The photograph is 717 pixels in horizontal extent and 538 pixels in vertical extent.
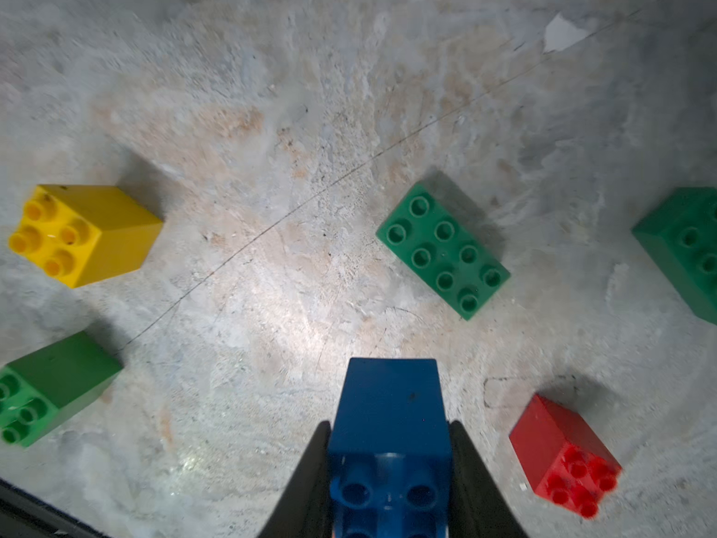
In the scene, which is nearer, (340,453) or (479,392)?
(340,453)

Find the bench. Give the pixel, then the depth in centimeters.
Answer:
(270,132), 16.7 centimeters

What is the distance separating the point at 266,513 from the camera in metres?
0.220

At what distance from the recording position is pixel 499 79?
0.149 meters

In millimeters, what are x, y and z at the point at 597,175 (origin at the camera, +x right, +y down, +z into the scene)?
(126, -46, 153)

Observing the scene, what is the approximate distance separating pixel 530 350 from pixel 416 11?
179mm

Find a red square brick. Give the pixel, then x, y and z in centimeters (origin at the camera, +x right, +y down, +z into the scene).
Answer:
(563, 450), at (10.2, 8.4, 14.8)

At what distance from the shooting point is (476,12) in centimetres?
14.4

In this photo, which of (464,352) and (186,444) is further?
(186,444)

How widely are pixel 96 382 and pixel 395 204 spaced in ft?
0.629

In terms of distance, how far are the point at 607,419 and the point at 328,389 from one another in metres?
0.172

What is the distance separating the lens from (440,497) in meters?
0.078

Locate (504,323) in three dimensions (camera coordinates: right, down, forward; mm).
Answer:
(86, 29, 175)

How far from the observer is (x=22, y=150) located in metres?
0.184

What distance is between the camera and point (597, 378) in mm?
176

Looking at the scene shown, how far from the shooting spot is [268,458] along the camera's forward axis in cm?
21.0

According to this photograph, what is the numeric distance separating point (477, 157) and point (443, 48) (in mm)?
52

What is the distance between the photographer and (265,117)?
0.166m

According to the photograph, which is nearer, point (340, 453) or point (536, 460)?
point (340, 453)
